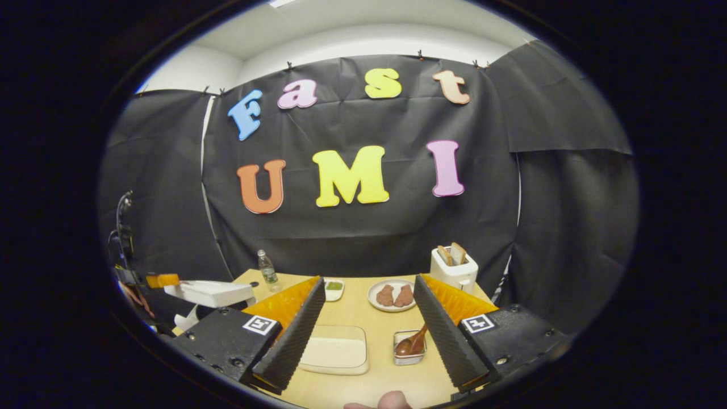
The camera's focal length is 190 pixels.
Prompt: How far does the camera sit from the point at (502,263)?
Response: 33.2 in, roughly.

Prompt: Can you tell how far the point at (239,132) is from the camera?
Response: I'd estimate 31.4 in.

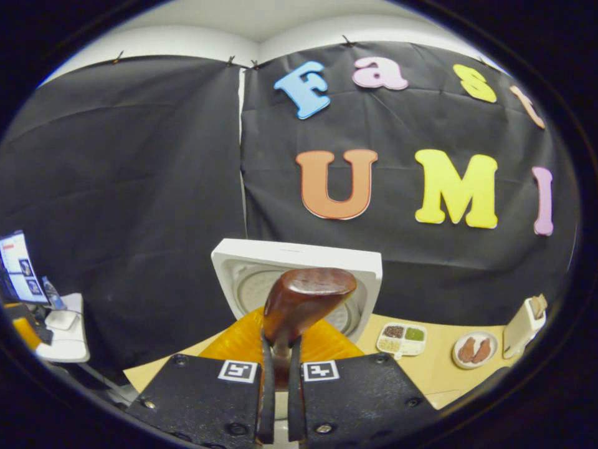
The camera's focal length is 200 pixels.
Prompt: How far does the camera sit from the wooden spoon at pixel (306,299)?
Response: 2.7 in, roughly.

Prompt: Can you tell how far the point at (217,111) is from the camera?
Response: I'd estimate 28.4 in.

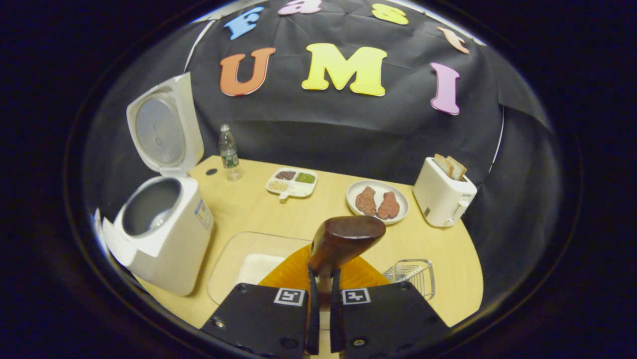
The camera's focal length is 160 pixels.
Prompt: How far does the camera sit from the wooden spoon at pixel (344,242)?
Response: 2.6 in, roughly.

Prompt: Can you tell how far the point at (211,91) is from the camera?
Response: I'd estimate 22.4 in.

